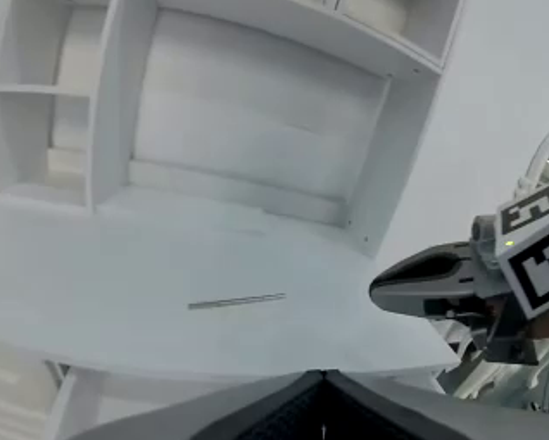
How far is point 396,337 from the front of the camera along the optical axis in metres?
0.381

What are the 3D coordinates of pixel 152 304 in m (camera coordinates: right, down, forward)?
(-0.172, 0.114, 0.345)

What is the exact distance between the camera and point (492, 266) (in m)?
0.163

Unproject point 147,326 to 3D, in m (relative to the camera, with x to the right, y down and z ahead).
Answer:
(-0.164, 0.131, 0.307)

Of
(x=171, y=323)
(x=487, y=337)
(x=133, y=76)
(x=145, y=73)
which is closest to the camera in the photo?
(x=487, y=337)

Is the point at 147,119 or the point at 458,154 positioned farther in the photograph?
the point at 458,154

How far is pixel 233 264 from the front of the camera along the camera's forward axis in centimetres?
49.0

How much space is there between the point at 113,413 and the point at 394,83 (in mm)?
987

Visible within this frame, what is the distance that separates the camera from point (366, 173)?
787 millimetres

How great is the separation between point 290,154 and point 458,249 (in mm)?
627

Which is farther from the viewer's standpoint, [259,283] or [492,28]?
[492,28]

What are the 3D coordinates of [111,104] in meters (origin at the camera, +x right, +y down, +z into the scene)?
(-0.362, -0.255, 0.526)

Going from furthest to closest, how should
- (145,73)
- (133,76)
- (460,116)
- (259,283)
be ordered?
(460,116) → (145,73) → (133,76) → (259,283)

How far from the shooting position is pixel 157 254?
461 millimetres

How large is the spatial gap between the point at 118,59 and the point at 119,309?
503 mm

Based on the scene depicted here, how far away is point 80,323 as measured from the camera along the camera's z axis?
27.9cm

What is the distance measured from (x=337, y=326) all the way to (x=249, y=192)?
1.708ft

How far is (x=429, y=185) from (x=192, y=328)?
94.2 centimetres

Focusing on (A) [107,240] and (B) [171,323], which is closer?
(B) [171,323]

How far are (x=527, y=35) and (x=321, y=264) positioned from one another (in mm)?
1305

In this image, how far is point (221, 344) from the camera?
308mm

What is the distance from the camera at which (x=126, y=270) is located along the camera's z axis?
399 millimetres

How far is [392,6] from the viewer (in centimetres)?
63.1
